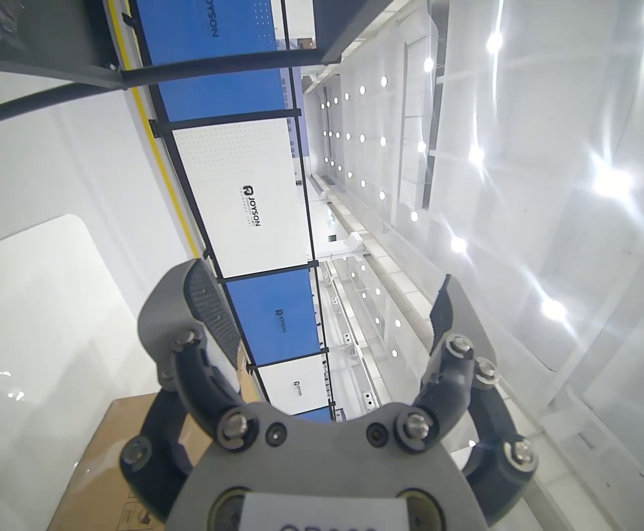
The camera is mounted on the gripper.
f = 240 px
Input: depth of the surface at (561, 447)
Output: 5.5 m
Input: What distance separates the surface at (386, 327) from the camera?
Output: 10.6 m
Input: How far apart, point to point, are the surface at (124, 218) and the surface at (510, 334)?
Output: 9.1 m
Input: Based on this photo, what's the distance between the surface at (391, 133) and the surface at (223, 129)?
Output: 9.9 m
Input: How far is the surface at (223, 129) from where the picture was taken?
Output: 2.0 m
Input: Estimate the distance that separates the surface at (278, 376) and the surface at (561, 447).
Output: 7.6 m
